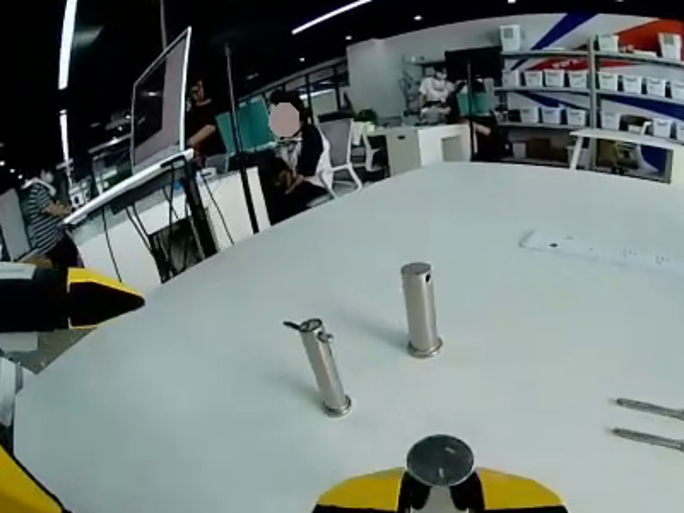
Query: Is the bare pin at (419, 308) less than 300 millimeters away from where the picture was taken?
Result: yep
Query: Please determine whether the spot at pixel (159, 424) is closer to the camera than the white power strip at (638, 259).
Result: yep
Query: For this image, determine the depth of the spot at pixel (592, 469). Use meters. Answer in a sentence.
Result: In camera coordinates, the spot at pixel (592, 469) has a depth of 0.123 meters.
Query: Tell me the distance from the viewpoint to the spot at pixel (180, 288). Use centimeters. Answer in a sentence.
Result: The z-distance from the camera to the spot at pixel (180, 288) is 47.8 centimeters.
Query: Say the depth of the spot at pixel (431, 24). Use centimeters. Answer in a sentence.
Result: The spot at pixel (431, 24) appears at a camera distance of 499.0 centimeters.
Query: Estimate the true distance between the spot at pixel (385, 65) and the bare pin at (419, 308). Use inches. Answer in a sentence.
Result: Measured in 3D, the distance from the spot at pixel (385, 65) to the bare pin at (419, 308) is 251.9 inches.
